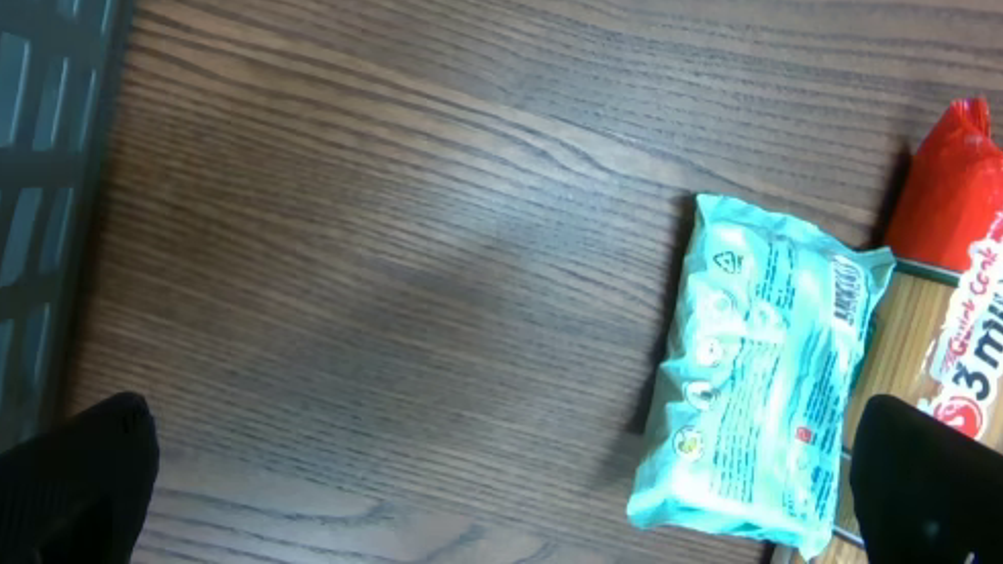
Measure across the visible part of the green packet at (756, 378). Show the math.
True size: about 6.8 cm
Endpoints: (667, 358), (846, 399)
Size in the image = sqrt((846 - 667)^2 + (399 - 358)^2) = 184 px
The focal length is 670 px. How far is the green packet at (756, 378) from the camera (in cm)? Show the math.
Depth = focal length * true size / size in the image = 670 * 6.8 / 184 = 24.8 cm
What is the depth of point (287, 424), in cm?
25.9
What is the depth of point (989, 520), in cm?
6.7
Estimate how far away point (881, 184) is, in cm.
28.0
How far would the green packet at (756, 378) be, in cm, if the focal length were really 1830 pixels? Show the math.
Depth = focal length * true size / size in the image = 1830 * 6.8 / 184 = 67.6 cm
